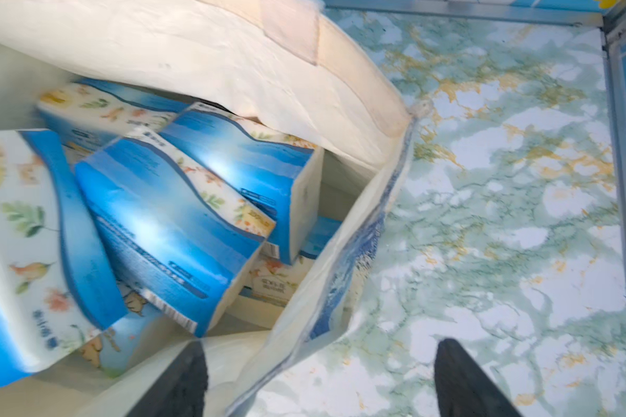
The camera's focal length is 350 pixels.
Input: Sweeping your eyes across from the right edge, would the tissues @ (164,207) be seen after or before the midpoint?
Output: after
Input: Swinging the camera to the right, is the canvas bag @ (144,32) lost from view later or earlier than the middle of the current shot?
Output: earlier
